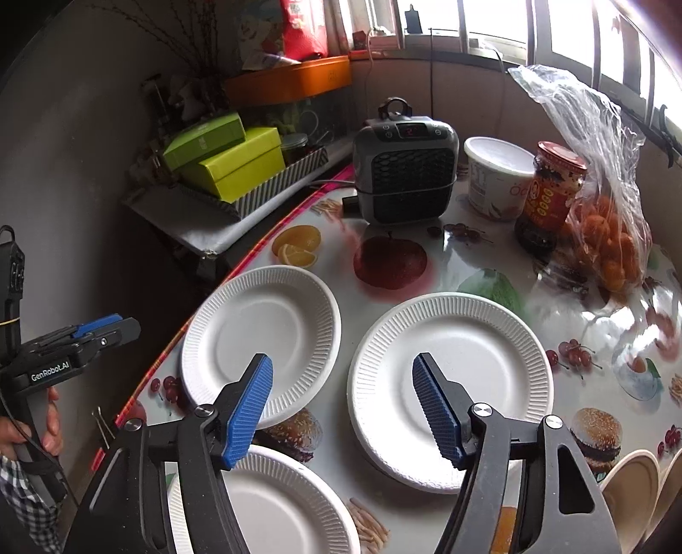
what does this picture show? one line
A gripper with two blue-padded jaws over white plates on a table, with a jar, a tub, a bag of orange fruit and a dark appliance near a window.
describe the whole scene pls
A table with a food-print cover sits by a barred window, with white disposable plates at the front and a dark boxy appliance, a white tub, a red-lidded jar and a plastic bag of orange fruit behind them. Green boxes and an orange-lidded container are stacked at the back left. A gripper with blue pads reaches in from the bottom, and a hand holds another gripper at the left.
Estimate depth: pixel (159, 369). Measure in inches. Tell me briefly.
Roughly 10 in.
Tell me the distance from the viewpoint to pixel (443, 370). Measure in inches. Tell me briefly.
It's 8 in away.
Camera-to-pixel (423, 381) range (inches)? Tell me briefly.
4 in.
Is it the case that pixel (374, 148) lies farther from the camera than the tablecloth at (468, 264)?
No.
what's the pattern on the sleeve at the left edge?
Black and white checks
